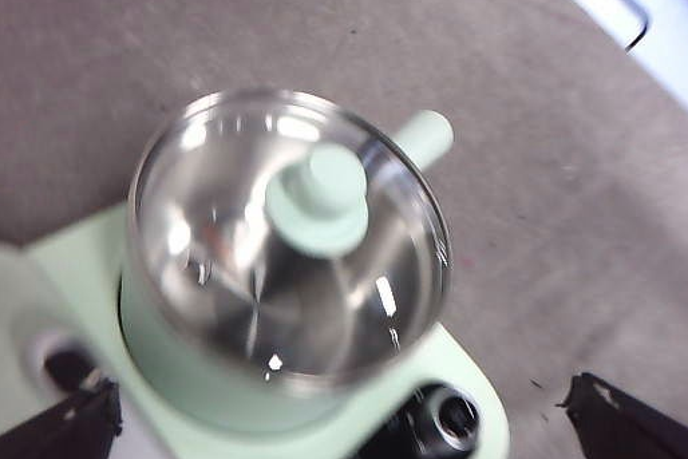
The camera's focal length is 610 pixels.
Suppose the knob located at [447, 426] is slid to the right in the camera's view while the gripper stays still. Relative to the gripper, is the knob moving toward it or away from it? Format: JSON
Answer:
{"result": "away from it"}
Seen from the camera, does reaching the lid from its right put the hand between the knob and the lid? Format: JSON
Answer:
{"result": "yes"}
